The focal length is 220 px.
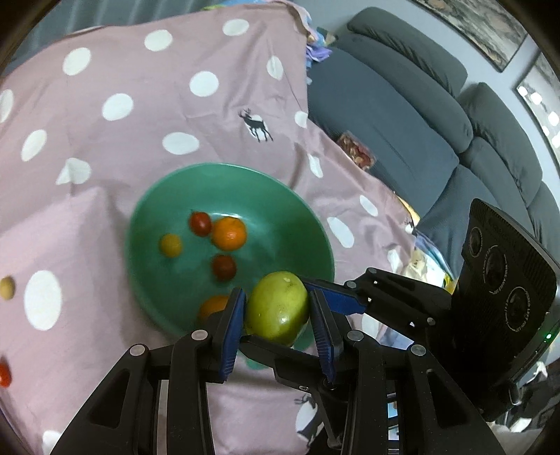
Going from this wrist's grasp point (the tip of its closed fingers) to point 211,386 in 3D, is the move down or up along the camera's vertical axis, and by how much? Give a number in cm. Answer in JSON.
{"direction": "down", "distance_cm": 9.4}

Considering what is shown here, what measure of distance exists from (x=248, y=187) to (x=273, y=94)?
0.361m

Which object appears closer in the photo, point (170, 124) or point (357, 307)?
point (357, 307)

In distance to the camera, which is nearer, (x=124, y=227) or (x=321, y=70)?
(x=124, y=227)

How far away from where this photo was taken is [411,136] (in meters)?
0.562

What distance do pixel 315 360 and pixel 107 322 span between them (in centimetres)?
20.3

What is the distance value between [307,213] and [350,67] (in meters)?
0.698

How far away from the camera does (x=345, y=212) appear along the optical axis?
1.495 ft

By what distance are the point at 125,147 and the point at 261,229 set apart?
0.275 meters

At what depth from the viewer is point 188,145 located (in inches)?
13.23

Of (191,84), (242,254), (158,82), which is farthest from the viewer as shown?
(191,84)

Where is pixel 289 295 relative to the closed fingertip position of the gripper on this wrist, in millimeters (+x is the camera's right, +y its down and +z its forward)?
(6, -6, -24)

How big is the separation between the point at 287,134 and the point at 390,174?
32.8 cm

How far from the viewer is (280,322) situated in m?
0.100

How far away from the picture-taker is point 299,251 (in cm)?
27.2

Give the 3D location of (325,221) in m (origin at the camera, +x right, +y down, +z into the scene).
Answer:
(0.090, -0.034, 0.399)

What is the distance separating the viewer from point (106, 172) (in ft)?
0.772

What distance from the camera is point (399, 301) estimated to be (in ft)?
0.396

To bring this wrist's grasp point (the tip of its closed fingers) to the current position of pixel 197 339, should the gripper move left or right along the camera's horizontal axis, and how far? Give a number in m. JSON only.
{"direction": "left", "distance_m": 0.032}

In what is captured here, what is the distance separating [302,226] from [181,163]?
22.1 cm

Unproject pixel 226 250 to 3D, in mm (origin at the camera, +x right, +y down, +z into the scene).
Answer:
(-61, 14, 253)

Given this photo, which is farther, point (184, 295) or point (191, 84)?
point (191, 84)

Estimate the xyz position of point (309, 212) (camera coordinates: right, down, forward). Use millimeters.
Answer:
(37, -32, 253)

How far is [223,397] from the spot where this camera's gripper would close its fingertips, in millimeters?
126

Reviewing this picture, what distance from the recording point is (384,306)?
123mm

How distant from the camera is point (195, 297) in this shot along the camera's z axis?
0.710ft

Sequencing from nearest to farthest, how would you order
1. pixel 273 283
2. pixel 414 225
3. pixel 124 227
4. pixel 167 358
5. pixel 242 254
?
pixel 167 358
pixel 273 283
pixel 124 227
pixel 242 254
pixel 414 225
